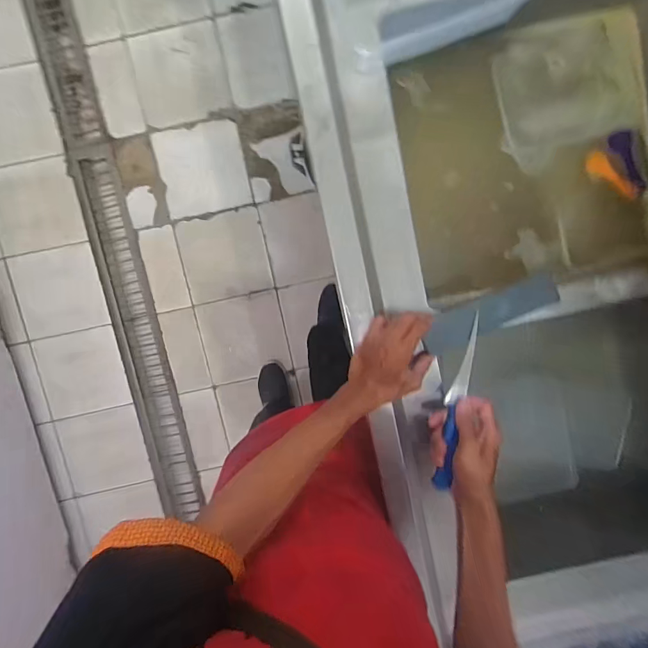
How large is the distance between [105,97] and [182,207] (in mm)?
431

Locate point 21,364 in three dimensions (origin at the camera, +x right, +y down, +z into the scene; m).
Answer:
(-1.089, 0.144, 1.401)

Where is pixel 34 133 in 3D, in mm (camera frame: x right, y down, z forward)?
(-1000, -659, 1346)

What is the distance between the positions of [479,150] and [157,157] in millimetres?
1091

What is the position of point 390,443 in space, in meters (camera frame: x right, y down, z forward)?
(0.096, 0.173, 0.565)

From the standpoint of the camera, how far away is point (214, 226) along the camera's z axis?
1.369 m

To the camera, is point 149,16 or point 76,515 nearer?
point 149,16

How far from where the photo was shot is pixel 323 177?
1.763ft

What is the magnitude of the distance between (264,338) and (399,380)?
95.4cm

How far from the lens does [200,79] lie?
1296mm

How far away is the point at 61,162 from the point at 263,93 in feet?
2.458

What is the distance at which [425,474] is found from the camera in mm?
577

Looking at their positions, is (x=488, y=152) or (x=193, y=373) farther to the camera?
(x=193, y=373)

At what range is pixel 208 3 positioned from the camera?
1269 millimetres

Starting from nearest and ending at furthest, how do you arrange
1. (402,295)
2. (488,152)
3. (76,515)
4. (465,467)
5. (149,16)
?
(465,467) → (402,295) → (488,152) → (149,16) → (76,515)

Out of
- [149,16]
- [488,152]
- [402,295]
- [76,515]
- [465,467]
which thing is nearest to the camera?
[465,467]

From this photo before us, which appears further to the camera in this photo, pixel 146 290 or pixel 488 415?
pixel 146 290

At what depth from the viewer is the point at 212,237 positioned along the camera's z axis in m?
1.374

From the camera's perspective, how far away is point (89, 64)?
1.303 metres

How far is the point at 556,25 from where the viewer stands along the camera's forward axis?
0.643 m

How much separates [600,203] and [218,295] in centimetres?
112.8

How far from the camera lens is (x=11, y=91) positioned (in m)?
1.316

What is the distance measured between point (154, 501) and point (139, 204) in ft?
3.548
